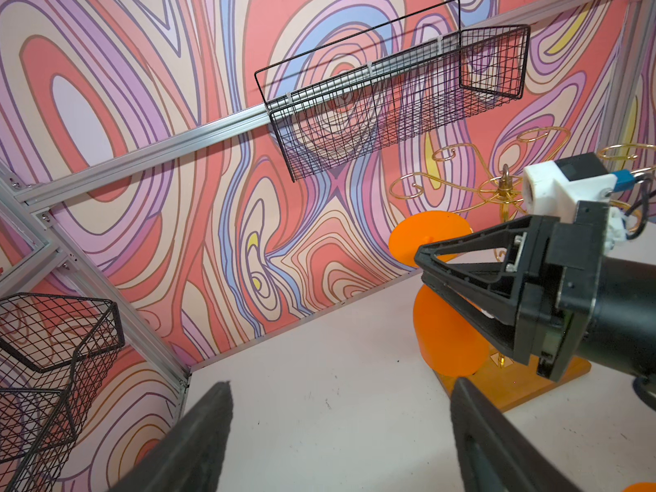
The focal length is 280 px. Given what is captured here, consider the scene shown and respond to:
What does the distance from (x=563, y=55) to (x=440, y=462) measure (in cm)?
79.4

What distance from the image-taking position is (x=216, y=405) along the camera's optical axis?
0.283ft

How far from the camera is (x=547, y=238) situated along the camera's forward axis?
16.5 cm

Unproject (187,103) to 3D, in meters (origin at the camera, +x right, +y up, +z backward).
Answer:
(-0.243, 0.232, -0.479)

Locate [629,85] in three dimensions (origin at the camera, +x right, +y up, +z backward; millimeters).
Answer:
(690, 343, -604)

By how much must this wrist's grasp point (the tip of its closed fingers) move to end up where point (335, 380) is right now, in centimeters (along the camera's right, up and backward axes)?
(1.5, -20.3, -46.0)

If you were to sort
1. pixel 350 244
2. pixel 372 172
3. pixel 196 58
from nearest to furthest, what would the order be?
pixel 196 58
pixel 372 172
pixel 350 244

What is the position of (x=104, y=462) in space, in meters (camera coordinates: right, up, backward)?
(-0.372, -0.338, -0.473)

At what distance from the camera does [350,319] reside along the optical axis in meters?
0.66

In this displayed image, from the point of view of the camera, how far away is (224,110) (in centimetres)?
49.8

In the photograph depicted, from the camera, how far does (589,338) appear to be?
14.4 centimetres

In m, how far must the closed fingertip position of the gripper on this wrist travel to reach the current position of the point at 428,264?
0.14

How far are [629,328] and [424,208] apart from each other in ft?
1.88

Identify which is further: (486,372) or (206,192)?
(206,192)

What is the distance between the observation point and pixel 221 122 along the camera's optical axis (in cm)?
48.1

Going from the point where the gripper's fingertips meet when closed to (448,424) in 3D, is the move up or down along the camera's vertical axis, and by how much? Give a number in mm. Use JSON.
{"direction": "down", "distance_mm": 216}

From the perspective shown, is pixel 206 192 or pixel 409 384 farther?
pixel 206 192

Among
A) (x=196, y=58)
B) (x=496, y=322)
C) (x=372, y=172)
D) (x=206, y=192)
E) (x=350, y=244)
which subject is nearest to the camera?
(x=496, y=322)

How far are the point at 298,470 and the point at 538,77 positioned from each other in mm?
879

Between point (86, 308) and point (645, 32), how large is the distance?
4.081 ft

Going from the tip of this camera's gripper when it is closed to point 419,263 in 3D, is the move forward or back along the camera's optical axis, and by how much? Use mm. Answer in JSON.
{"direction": "forward", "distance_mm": 123}

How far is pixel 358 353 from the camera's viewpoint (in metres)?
0.58

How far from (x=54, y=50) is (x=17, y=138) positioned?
144 millimetres

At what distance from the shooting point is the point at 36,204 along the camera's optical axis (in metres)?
0.46

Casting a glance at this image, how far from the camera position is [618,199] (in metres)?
0.20

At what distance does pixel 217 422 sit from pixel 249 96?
1.710 ft

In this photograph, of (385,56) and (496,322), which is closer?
(496,322)
